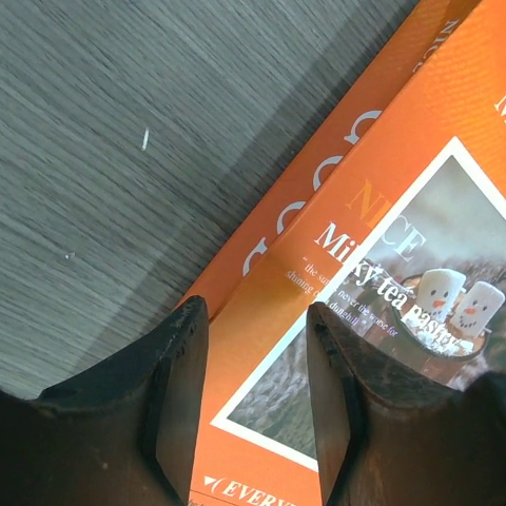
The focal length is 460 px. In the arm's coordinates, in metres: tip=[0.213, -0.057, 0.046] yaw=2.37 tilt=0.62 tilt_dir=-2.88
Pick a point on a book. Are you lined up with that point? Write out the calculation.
Book: at (490, 211)
Going straight down, the gripper lands at: (248, 302)
Gap right in the picture: about 0.096 m
Gap up in the picture: about 0.025 m
Picture right, in the arm's axes = (cos(yaw), sin(yaw)) = (cos(2.37), sin(2.37)) = (-0.717, 0.697)
Picture up, in the arm's axes = (-sin(yaw), cos(yaw)) = (-0.697, -0.717)
Move = gap right * picture right + gap up * picture up = 0.096 * (-0.717, 0.697) + 0.025 * (-0.697, -0.717) = (-0.086, 0.049) m
Goal = tip + move = (0.213, -0.057) + (-0.086, 0.049) = (0.127, -0.008) m
Length of the move = sqrt((-0.086)^2 + 0.049^2) = 0.099 m
Lined up (within 0.02 m)? 0.099 >= 0.02, so no
